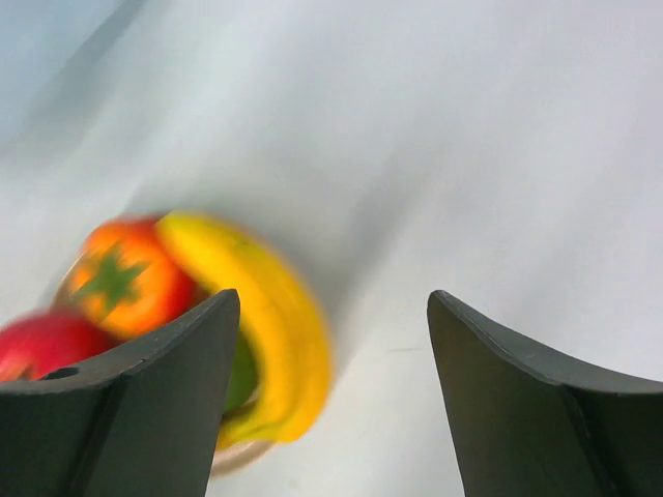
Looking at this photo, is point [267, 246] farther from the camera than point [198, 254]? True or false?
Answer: True
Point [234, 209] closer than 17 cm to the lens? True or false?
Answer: False
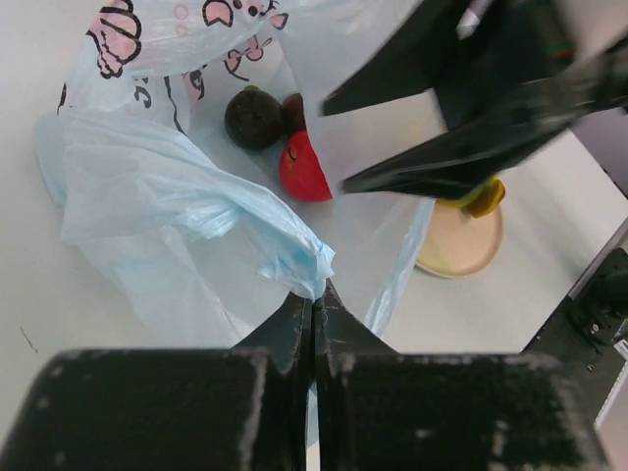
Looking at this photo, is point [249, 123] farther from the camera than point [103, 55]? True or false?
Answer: True
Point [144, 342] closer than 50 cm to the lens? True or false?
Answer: True
